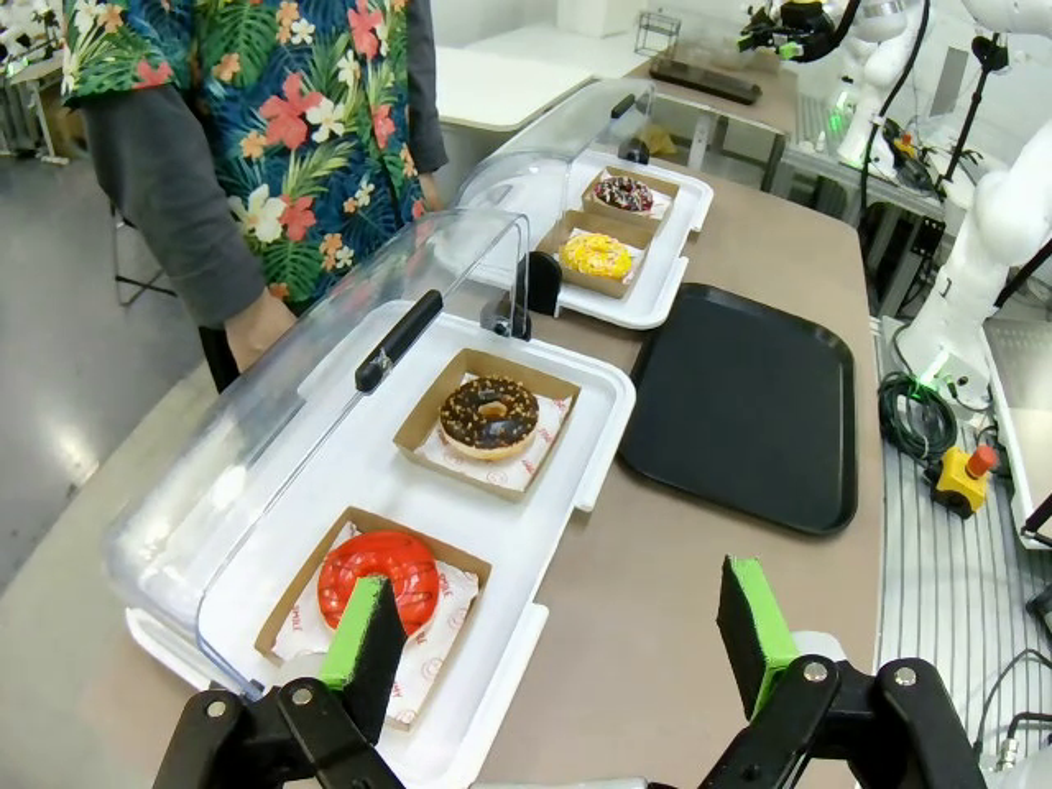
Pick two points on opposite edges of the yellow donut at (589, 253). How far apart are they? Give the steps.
Real size ≈ 8.7 cm
Edge pixels: (563, 249), (629, 260)
Size in pixels = sqrt((629 - 563)^2 + (260 - 249)^2) = 67 px
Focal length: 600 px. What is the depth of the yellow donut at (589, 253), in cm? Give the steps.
Depth = focal length * real size / size in pixels = 600 * 8.7 / 67 = 77.9 cm
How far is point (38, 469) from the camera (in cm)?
141.7
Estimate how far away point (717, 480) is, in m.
0.56
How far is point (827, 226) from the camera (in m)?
0.96
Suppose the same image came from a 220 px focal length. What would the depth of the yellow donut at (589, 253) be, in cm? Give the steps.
Depth = focal length * real size / size in pixels = 220 * 8.7 / 67 = 28.6 cm
